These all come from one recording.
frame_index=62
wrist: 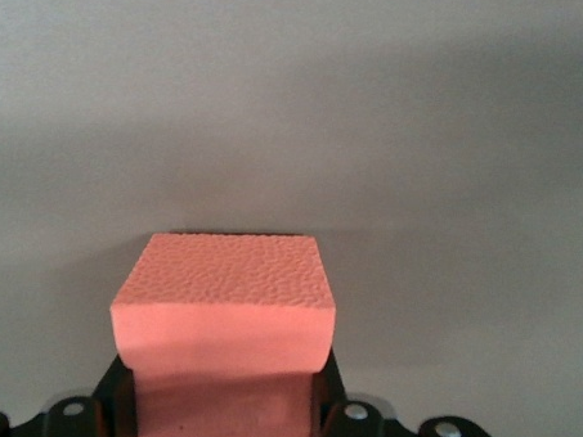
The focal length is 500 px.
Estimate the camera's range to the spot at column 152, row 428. 14 cm
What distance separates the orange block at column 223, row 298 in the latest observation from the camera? 13 cm
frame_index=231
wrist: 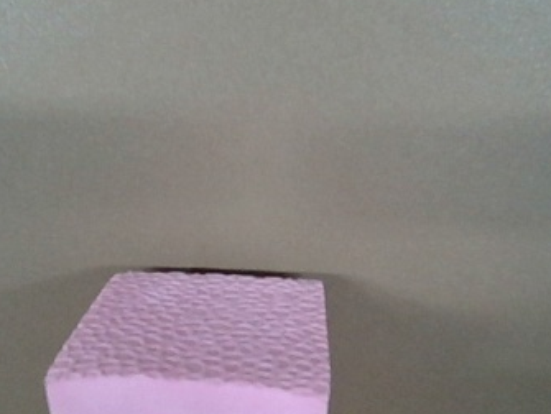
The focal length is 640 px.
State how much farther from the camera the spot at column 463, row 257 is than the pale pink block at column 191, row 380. 7 cm
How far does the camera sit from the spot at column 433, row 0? 18 cm
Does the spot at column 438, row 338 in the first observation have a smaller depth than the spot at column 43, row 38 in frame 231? nope
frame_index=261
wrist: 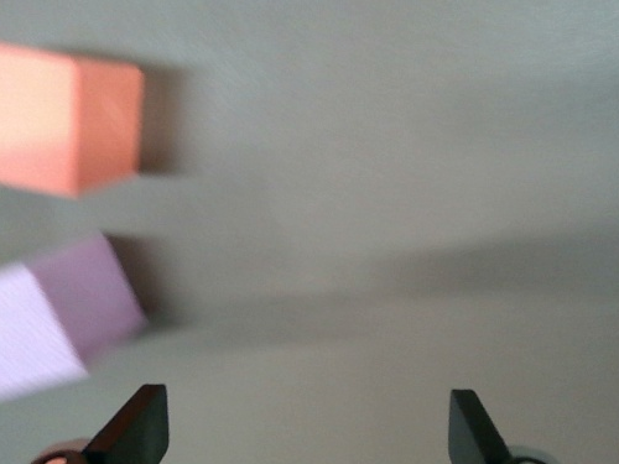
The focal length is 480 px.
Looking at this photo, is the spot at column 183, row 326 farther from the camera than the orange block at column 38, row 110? yep
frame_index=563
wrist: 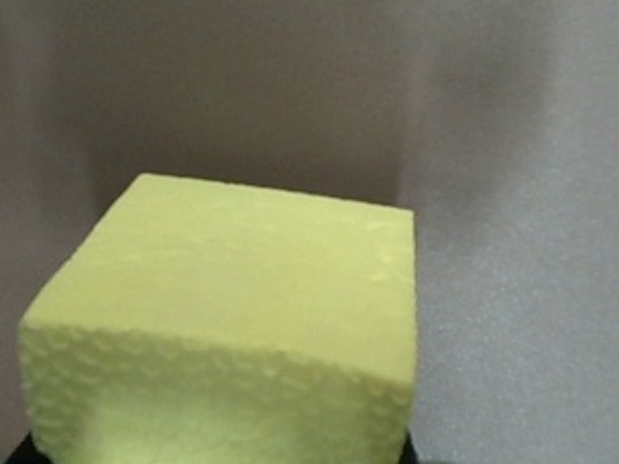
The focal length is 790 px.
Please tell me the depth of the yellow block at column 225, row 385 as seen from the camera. 11 cm
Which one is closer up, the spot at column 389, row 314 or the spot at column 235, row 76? the spot at column 389, row 314
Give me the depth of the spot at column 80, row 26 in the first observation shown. 15 cm
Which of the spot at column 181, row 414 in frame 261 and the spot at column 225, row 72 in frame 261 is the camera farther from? the spot at column 181, row 414 in frame 261
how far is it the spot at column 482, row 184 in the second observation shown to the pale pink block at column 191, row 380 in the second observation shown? 11 cm
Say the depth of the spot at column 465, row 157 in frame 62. 19 cm
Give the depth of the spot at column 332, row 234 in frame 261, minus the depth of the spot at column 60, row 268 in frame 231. 8 cm
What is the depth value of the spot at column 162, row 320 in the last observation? 11 cm
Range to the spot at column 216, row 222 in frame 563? 14 cm
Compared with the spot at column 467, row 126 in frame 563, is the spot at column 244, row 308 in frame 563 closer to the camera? yep
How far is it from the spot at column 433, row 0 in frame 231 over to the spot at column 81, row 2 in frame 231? 10 cm
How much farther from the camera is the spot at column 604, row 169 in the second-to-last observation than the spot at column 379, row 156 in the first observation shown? 5 cm
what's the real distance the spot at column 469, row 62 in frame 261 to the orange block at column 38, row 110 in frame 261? 20 cm
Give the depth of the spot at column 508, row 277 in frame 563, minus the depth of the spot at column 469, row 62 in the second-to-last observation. -5 cm
